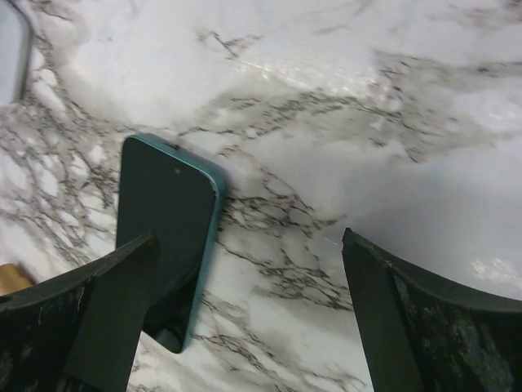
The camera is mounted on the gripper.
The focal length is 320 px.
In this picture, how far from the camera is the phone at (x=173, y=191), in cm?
17.9 cm.
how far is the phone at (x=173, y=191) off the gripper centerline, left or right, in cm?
Left: 4.4 cm.
